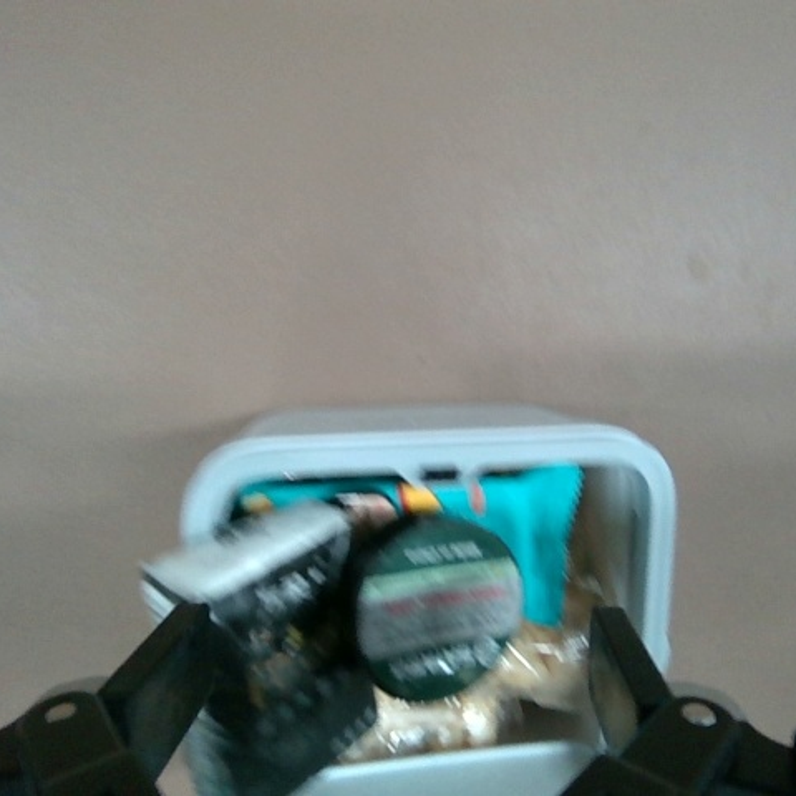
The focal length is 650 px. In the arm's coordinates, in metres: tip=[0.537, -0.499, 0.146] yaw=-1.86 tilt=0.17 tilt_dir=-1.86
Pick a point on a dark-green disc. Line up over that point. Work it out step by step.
Dark-green disc: pixel (436, 604)
Where the gripper would land: (394, 621)
Offset right in the image: about 0.013 m
Offset up in the image: about 0.003 m
Image right, in the arm's axes = (cos(yaw), sin(yaw)) = (cos(-1.86), sin(-1.86)) = (-0.285, -0.958)
Image up, in the arm's axes = (-sin(yaw), cos(yaw)) = (0.958, -0.285)
Move = offset right * image right + offset up * image up = 0.013 * (-0.285, -0.958) + 0.003 * (0.958, -0.285) = (-0.001, -0.013) m
Target = tip + move = (0.537, -0.499) + (-0.001, -0.013) = (0.536, -0.512) m
Length of the move = sqrt((-0.001)^2 + (-0.013)^2) = 0.013 m
Lined up already (within 0.02 m)? 0.013 < 0.02, so yes
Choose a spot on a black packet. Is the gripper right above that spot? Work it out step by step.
Black packet: pixel (279, 649)
Where the gripper would land: (394, 621)
Offset right in the image: about -0.032 m
Offset up in the image: about -0.002 m
Image right, in the arm's axes = (cos(yaw), sin(yaw)) = (cos(-1.86), sin(-1.86)) = (-0.285, -0.958)
Image up, in the arm's axes = (-sin(yaw), cos(yaw)) = (0.958, -0.285)
Move = offset right * image right + offset up * image up = -0.032 * (-0.285, -0.958) + (-0.002) * (0.958, -0.285) = (0.007, 0.031) m
Target = tip + move = (0.537, -0.499) + (0.007, 0.031) = (0.544, -0.468) m
Length of the move = sqrt(0.007^2 + 0.031^2) = 0.032 m
Lined up (within 0.02 m)? 0.032 >= 0.02, so no
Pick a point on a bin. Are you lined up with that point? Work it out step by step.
Bin: pixel (642, 496)
Where the gripper would land: (394, 621)
Offset right in the image: about 0.083 m
Offset up in the image: about 0.028 m
Image right, in the arm's axes = (cos(yaw), sin(yaw)) = (cos(-1.86), sin(-1.86)) = (-0.285, -0.958)
Image up, in the arm's axes = (-sin(yaw), cos(yaw)) = (0.958, -0.285)
Move = offset right * image right + offset up * image up = 0.083 * (-0.285, -0.958) + 0.028 * (0.958, -0.285) = (0.003, -0.087) m
Target = tip + move = (0.537, -0.499) + (0.003, -0.087) = (0.540, -0.586) m
Length of the move = sqrt(0.003^2 + (-0.087)^2) = 0.087 m
Lined up (within 0.02 m)? 0.087 >= 0.02, so no
